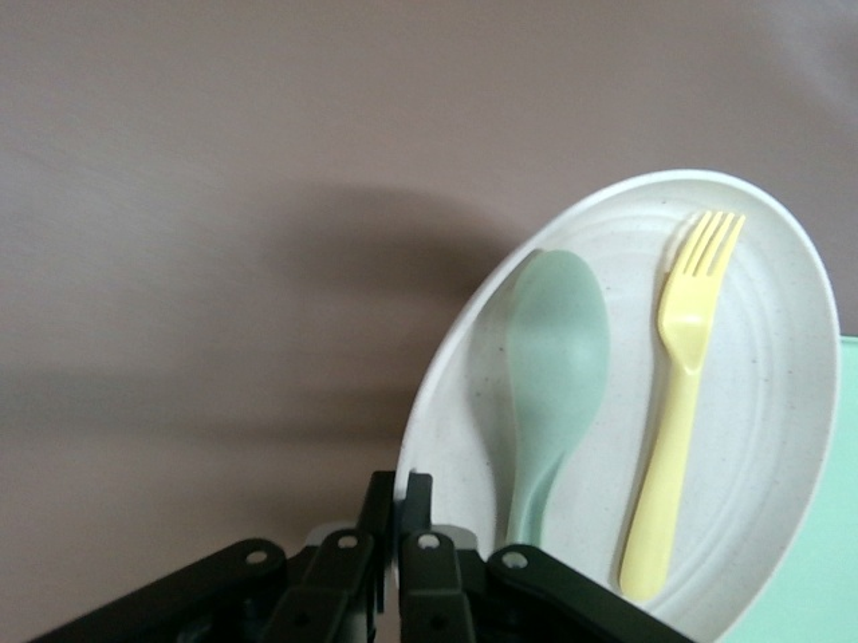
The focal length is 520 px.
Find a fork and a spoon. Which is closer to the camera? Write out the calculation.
Fork: pixel (689, 298), depth ~ 18.3 cm
Spoon: pixel (558, 342), depth ~ 16.1 cm
Comparison: 16.1 < 18.3
Closer: spoon
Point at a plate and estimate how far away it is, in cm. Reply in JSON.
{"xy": [767, 402], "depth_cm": 20.9}
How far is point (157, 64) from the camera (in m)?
0.231
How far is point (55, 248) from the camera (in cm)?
23.1
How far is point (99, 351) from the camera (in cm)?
24.2
